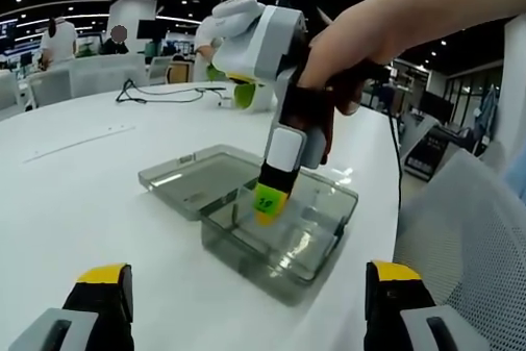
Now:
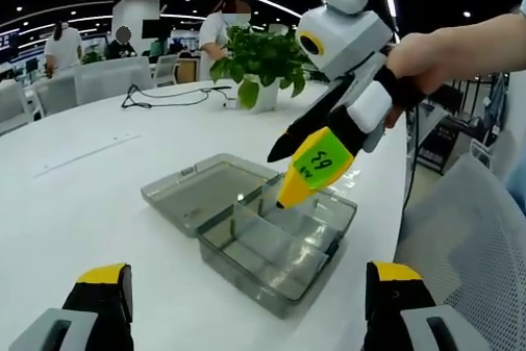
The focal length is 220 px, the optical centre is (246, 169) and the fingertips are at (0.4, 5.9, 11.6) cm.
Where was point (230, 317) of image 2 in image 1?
[235, 304]
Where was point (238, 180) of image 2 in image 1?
[237, 170]
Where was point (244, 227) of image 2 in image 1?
[246, 214]
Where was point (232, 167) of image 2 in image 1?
[231, 157]
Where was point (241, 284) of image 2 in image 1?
[245, 270]
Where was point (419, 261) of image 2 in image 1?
[418, 257]
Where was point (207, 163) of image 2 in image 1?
[206, 152]
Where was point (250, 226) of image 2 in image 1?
[253, 213]
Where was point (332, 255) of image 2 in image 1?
[339, 239]
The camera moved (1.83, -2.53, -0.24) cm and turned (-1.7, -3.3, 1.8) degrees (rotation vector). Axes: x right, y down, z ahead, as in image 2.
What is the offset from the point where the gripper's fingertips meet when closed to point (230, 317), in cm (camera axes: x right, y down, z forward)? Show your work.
Match in image 1: (235, 304)
Lens distortion: too large to triangulate
Estimated depth ≈ 16.7 cm
Right of the camera ≈ -1.5 cm
Down from the camera ≈ 13.5 cm
Offset = (right, down, depth) − fingertips = (-1.5, 13.5, 16.7) − (0.4, 5.9, 11.6) = (-1.9, 7.6, 5.1) cm
Between the fingers? no
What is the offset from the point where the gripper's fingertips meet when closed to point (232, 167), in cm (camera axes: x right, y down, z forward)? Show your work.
Match in image 1: (231, 157)
Lens distortion: small
Corrected for the turn = (231, 157) rotated by (1.7, 3.3, -1.8) degrees = (243, 151)
Shift in y = 151 − 167 = -16 px
Pixels from centre = 151 − 169 = -18 px
Depth = (focal length × move down − pixels from centre × move ahead) ÷ shift = (220 × (-2.53) − (-18) × (-0.24)) ÷ (-16) = (-556.6 − 4.32) ÷ (-16) = -560.92 ÷ (-16) = 35.1 cm
Right of the camera = (x − centre x) × depth ÷ focal length = (232 − 246) × 35.1 ÷ 220 = -2.2 cm
Down from the camera = (y − centre y) × depth ÷ focal length = (167 − 169) × 35.1 ÷ 220 = -0.3 cm
Offset = (right, down, depth) − fingertips = (-2.2, -0.3, 35.1) − (0.4, 5.9, 11.6) = (-2.6, -6.2, 23.5) cm
Between the fingers? no
